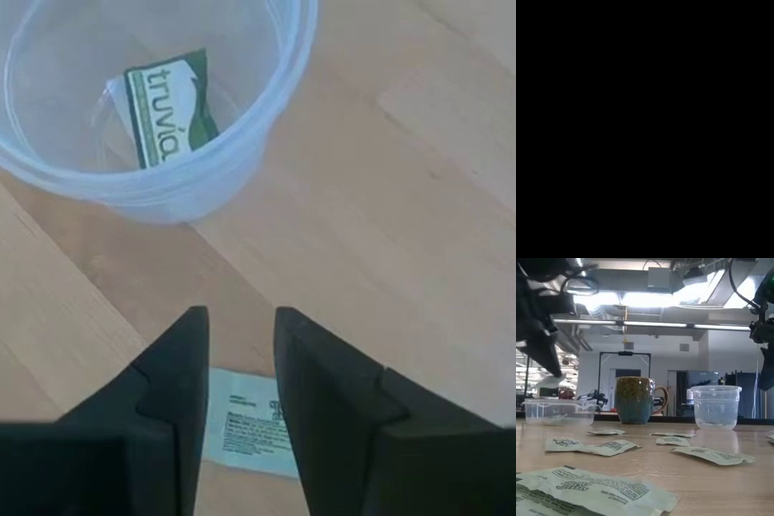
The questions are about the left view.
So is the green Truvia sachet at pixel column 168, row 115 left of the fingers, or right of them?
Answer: left
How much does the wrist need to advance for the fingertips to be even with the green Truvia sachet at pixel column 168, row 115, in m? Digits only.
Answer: 0.120
